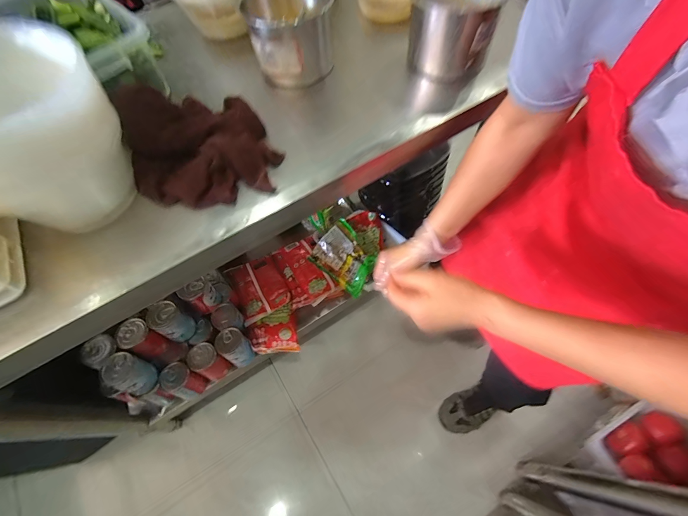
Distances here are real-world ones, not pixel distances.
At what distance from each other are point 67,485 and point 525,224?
1341 mm

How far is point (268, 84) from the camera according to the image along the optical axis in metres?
0.50

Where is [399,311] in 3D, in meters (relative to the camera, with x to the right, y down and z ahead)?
(0.194, 0.186, 1.102)

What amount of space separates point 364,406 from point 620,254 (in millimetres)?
813

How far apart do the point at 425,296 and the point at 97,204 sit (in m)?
0.39

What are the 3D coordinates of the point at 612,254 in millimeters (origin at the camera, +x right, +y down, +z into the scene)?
(361, -5, 424)

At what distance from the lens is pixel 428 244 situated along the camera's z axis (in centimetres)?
49.4

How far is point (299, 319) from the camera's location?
941 mm

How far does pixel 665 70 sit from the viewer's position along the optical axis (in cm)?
19.0

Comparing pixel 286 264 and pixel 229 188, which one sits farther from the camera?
pixel 286 264

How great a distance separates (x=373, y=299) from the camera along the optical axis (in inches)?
44.18

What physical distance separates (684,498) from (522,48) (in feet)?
2.00

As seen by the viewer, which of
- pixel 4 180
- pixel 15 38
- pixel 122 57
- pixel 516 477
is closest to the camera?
pixel 4 180

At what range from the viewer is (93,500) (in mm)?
898

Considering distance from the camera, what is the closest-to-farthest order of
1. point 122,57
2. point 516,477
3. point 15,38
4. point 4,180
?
1. point 4,180
2. point 15,38
3. point 122,57
4. point 516,477

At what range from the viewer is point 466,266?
56.8 cm

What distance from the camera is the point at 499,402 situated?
865 mm

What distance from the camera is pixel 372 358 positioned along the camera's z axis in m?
1.06

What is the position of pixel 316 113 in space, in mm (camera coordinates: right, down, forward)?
(-44, -237, 516)

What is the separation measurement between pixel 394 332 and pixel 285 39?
88.6 cm

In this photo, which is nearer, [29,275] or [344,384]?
[29,275]

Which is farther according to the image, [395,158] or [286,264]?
[286,264]

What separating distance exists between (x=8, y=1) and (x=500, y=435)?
4.698 feet
